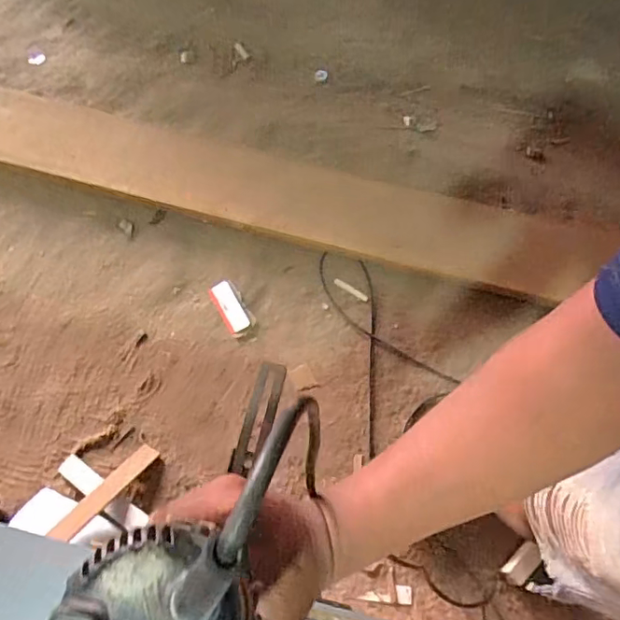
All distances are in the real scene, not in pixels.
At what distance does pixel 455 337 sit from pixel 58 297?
108.7 centimetres

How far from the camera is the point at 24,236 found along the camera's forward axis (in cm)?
155.8

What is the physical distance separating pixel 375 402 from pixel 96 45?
173.1cm

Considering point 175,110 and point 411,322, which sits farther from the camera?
point 175,110

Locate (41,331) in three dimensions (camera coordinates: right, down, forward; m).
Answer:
(-0.714, 0.058, 1.433)

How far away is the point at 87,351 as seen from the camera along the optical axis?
1415mm

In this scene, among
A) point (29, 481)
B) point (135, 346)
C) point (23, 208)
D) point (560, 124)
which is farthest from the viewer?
point (560, 124)

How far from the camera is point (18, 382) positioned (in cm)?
137.6

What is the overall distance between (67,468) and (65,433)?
9.0cm

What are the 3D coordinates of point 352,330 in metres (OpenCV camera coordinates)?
(0.115, 0.054, 1.456)

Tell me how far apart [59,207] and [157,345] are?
0.54 metres

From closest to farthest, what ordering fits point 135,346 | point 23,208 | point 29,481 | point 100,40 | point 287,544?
point 287,544 → point 29,481 → point 135,346 → point 23,208 → point 100,40

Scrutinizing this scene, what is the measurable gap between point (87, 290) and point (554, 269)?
4.508 ft

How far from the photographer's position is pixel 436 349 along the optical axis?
1441 millimetres

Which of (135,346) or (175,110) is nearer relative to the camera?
(135,346)

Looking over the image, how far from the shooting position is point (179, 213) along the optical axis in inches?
61.03

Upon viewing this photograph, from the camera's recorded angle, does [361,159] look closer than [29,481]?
No

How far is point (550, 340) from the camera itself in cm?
34.9

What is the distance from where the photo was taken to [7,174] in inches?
63.35

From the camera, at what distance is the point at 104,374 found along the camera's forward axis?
1.39 m

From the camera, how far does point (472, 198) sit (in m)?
1.59

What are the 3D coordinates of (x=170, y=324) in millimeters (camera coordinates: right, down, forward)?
(-379, 39, 1461)

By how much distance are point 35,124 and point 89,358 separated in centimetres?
74.5
